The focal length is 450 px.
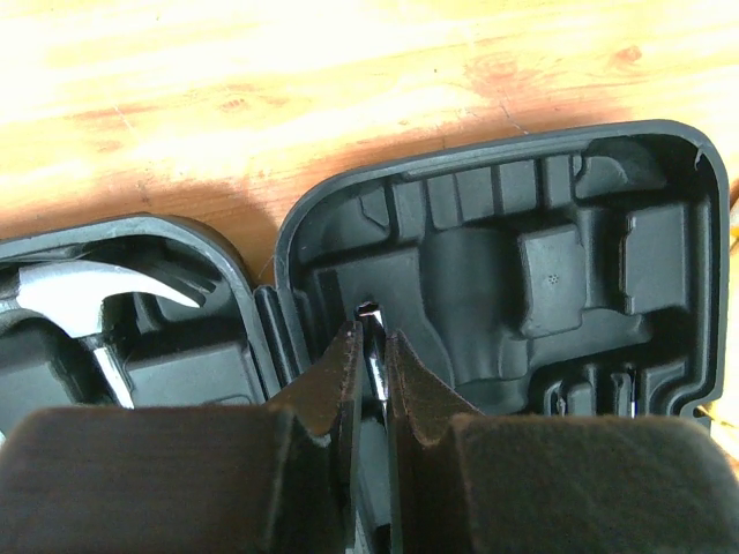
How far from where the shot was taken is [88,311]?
0.132 m

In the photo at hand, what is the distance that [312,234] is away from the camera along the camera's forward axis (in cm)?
14.2

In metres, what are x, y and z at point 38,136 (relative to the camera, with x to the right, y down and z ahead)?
(-0.105, -0.045, 0.139)

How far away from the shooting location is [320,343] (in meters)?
0.147

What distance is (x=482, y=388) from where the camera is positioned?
17.3cm

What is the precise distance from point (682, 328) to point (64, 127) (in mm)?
219

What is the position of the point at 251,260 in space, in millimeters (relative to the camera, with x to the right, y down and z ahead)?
(-45, -7, 160)

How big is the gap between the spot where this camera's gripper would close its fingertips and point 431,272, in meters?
0.029

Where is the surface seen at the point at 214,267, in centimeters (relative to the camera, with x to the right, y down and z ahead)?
(-5.2, -0.5, 14.5)

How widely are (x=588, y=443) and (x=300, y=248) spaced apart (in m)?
0.117

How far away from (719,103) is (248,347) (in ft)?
0.618

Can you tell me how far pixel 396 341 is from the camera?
4.99 inches

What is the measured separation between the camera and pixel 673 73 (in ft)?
0.519

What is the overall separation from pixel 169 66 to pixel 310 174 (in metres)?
0.053

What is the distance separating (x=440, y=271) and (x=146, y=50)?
115 mm

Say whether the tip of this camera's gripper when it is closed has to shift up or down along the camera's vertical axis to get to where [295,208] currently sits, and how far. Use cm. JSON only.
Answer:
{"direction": "up", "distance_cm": 4.0}

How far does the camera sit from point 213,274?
146mm

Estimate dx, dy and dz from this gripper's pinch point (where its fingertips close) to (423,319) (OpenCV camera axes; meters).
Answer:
(0.017, -0.006, 0.004)

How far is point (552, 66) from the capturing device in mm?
152

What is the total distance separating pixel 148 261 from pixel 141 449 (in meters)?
0.120

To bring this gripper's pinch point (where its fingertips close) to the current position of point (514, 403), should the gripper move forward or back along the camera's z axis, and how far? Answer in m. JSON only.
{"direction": "forward", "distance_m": 0.028}

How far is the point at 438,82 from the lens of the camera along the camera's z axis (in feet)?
0.489
